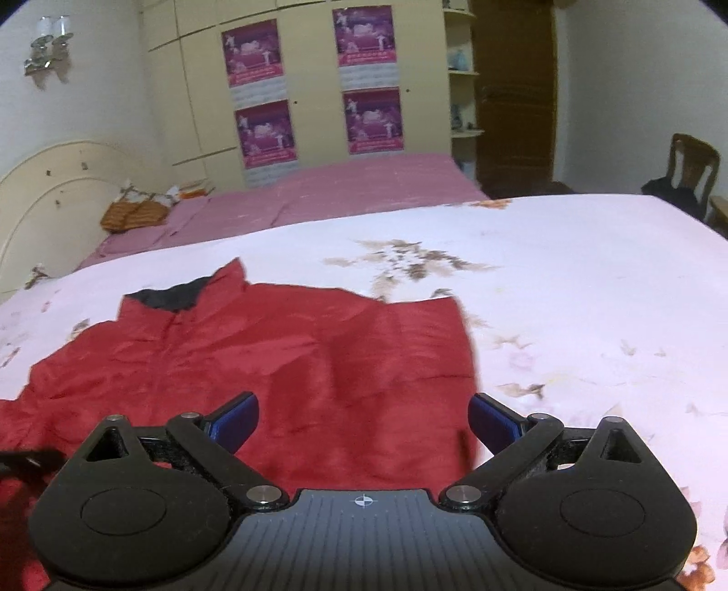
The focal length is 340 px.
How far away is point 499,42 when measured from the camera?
190.4cm

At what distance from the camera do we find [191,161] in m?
2.077

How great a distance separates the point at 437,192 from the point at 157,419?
134.1cm

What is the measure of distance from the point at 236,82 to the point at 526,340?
2414 millimetres

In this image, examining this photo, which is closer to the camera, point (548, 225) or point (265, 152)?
point (548, 225)

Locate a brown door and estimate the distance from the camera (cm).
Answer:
[514, 96], 218.3 cm

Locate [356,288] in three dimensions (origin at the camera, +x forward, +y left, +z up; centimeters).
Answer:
(37.8, 1.1, 2.7)

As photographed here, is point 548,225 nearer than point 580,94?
Yes

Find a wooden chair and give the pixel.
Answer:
(687, 168)

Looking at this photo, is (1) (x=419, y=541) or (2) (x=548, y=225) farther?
(2) (x=548, y=225)

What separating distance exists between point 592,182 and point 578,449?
9.755 feet

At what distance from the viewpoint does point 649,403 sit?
0.667 feet

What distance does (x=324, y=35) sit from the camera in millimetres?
1652

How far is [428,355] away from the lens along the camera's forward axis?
0.283 m

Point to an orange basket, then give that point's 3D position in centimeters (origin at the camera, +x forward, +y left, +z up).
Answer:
(132, 214), at (147.1, 126.8, 53.6)

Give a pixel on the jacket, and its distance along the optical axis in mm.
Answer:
[273,359], 285 mm

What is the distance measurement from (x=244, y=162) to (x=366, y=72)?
105.5 centimetres

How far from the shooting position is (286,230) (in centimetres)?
53.2

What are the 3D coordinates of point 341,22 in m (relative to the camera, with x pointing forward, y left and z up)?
(1.599, 0.157, 1.882)

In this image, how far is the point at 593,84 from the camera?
175.2 cm

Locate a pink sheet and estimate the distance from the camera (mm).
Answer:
(346, 187), 1508 mm

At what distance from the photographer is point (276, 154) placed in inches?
84.18
